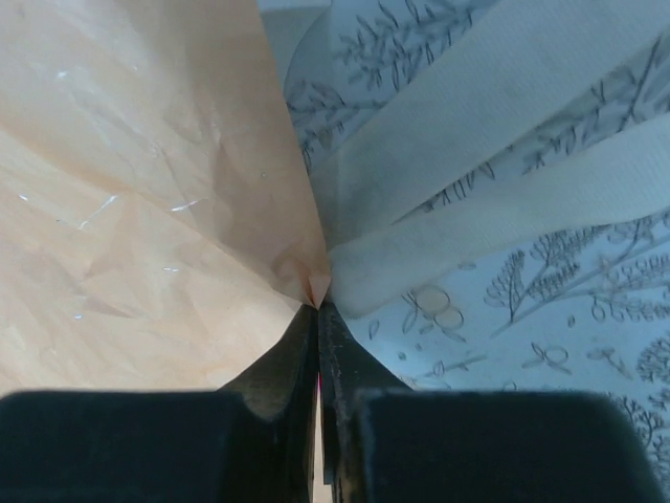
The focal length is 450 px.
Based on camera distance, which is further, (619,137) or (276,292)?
(276,292)

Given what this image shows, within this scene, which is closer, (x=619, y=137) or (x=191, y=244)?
(x=619, y=137)

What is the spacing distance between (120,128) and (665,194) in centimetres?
14.7

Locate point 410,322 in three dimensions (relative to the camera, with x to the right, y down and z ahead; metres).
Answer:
(0.023, 0.022, 0.141)

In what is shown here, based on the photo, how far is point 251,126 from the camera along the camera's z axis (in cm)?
12.8

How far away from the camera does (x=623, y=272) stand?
109 mm

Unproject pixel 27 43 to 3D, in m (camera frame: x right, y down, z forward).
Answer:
(-0.097, -0.065, 0.139)

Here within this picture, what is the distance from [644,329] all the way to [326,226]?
0.09 meters

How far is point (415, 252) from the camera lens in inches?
5.05

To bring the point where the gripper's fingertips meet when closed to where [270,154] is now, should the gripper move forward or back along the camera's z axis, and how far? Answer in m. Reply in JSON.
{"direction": "back", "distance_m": 0.019}

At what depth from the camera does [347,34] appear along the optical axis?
10.8cm

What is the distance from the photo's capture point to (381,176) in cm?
12.1

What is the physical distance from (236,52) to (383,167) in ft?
0.16

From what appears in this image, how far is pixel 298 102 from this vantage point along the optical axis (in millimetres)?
121

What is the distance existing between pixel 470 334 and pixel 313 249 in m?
0.05

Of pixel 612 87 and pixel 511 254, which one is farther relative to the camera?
pixel 511 254

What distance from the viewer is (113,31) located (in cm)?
12.7

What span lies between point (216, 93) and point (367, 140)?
45 millimetres

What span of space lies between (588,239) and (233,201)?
98 mm

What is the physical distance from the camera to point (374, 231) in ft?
0.43

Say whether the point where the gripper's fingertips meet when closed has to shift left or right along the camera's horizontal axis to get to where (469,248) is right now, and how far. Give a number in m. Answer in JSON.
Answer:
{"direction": "right", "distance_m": 0.041}

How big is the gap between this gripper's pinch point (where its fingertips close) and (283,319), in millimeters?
14

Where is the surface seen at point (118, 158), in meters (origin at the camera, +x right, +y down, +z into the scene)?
(-0.071, -0.031, 0.147)

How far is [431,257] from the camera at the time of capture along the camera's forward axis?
0.13 meters

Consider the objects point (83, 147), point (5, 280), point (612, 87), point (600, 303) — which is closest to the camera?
point (612, 87)

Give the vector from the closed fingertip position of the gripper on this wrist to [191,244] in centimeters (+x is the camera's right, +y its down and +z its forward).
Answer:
(-4.4, -2.2, 0.5)

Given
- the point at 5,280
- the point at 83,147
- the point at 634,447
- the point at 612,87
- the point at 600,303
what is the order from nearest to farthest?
1. the point at 634,447
2. the point at 612,87
3. the point at 600,303
4. the point at 83,147
5. the point at 5,280
